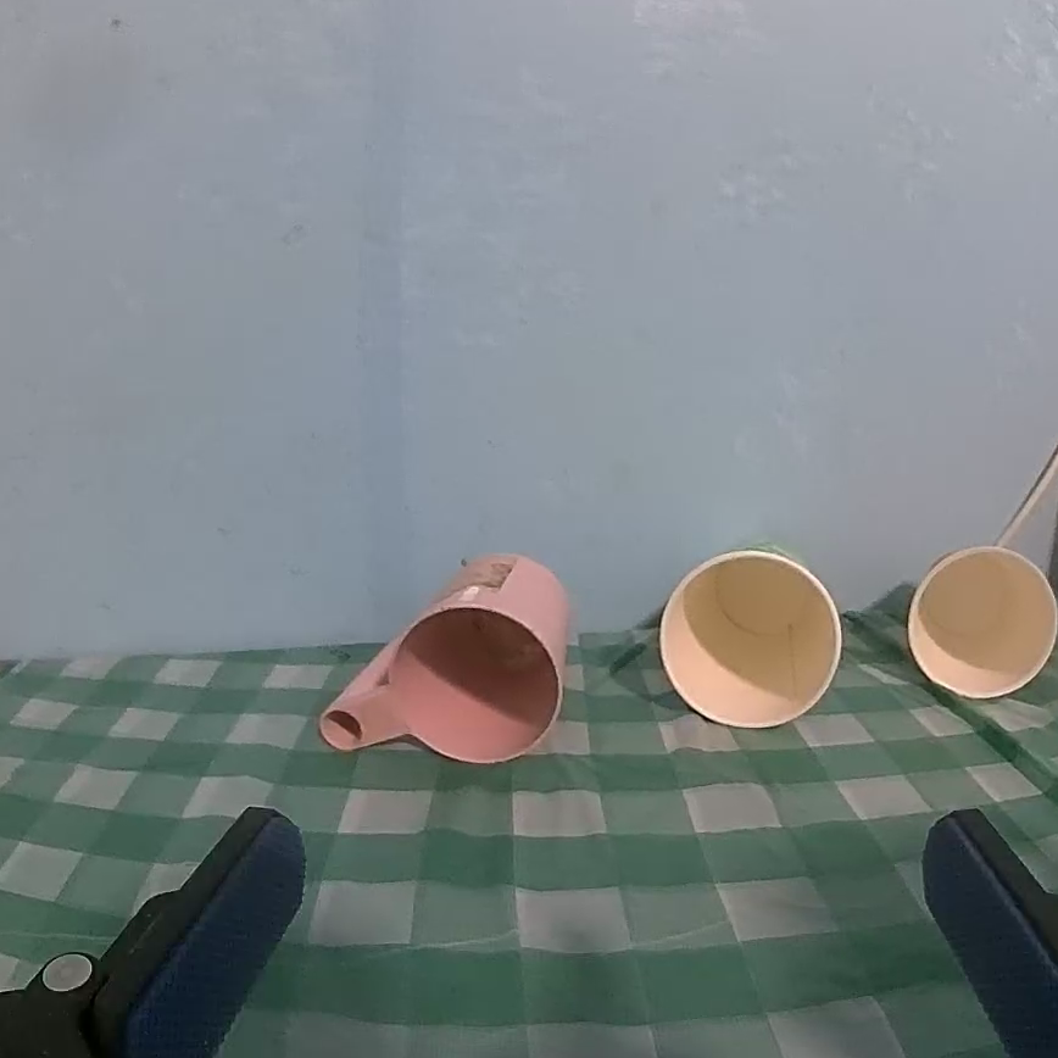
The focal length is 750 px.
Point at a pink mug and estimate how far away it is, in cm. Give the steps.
Position in the image: (468, 683)
Edges: (409, 627), (532, 748)
Size in pixels = √((532 - 409)² + (748 - 627)²) = 173 px
True size ≈ 7.4 cm
Distance from the camera = focal length × true size / size in pixels = 750 × 7.4 / 173 = 32.1 cm
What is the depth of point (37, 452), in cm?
33.3
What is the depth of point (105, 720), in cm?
31.1
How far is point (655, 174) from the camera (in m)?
0.378
